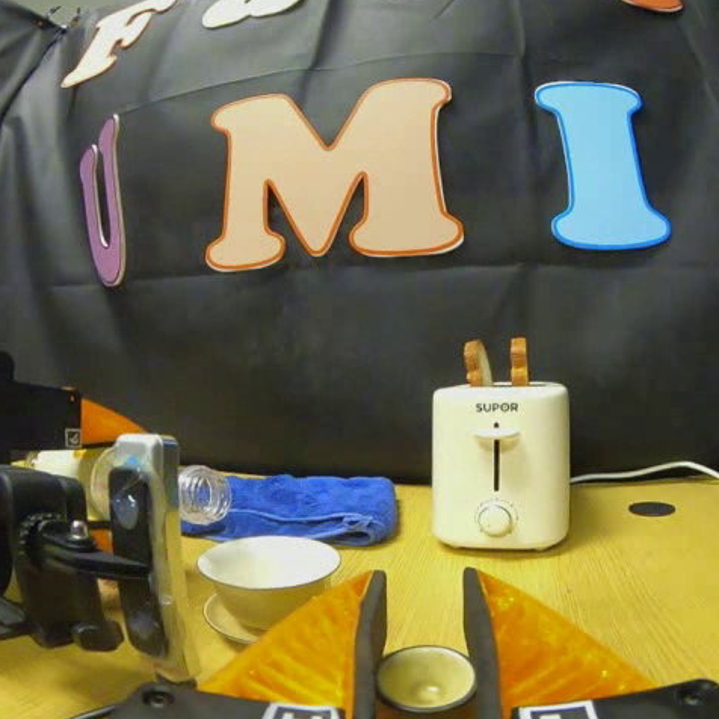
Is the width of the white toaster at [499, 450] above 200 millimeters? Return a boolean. false
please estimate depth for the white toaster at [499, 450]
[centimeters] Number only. 40.4
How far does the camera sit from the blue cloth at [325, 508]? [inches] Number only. 18.6
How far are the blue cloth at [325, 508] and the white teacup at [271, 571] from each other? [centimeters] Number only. 21.0
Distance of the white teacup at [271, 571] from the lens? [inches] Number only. 10.3
